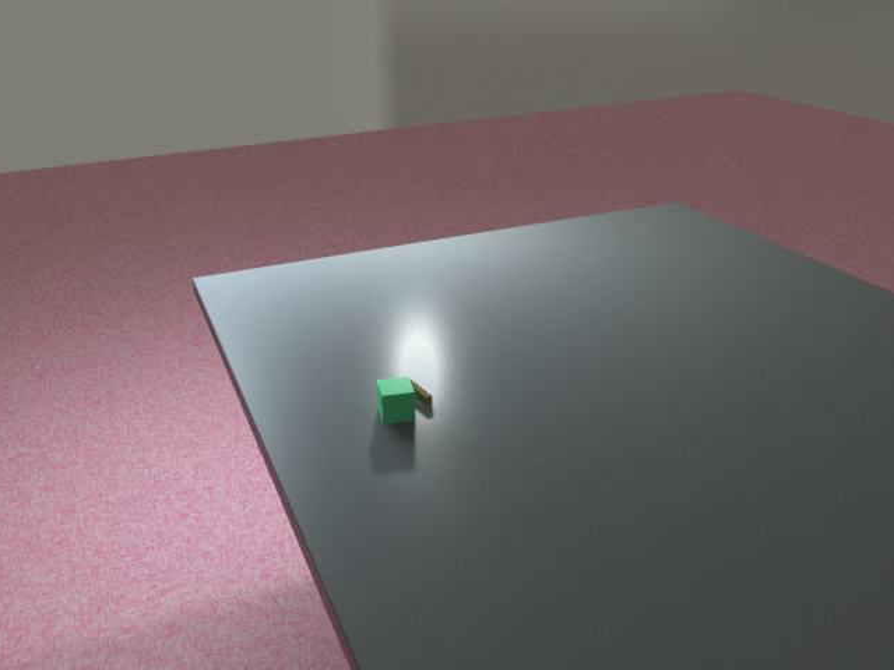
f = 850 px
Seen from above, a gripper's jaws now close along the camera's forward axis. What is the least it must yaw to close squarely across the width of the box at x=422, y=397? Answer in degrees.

57

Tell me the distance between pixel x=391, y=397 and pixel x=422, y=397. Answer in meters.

0.07

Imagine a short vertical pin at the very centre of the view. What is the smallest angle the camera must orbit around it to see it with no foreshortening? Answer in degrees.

26

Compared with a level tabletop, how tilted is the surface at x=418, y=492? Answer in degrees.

0

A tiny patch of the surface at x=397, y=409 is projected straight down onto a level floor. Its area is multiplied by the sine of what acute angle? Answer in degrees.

0

